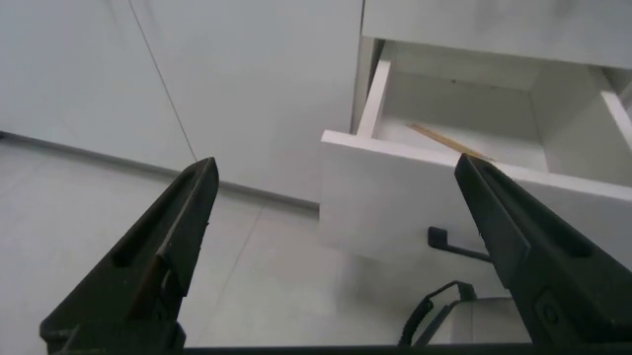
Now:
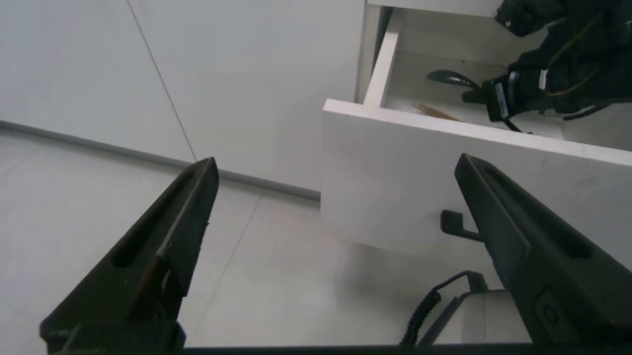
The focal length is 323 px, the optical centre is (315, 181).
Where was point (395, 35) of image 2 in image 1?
[388, 63]
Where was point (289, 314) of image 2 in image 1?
[290, 320]
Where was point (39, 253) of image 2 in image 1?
[49, 263]
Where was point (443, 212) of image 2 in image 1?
[430, 228]
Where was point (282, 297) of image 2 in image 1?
[283, 304]
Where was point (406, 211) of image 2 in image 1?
[397, 227]
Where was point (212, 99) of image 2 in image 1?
[217, 117]
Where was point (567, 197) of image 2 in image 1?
hidden
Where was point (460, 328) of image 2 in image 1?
[449, 334]
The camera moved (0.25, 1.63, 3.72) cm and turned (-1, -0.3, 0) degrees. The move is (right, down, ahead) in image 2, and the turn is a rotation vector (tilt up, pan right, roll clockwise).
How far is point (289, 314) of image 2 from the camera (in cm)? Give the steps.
In image 1: (290, 320)
Lens distortion: small
Without the rotation = (290, 320) rotated by (1, 0.3, 0) degrees = (292, 313)
Shift in x = 292 - 289 = 3 px, too small to triangulate
Depth by eye: about 69.8 cm
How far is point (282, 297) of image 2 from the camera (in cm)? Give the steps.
In image 1: (283, 304)
Lens distortion: small
Without the rotation = (283, 304) rotated by (1, 0.3, 0) degrees = (285, 298)
Shift in x = 285 - 282 = 3 px, too small to triangulate
Depth by eye: about 72.1 cm
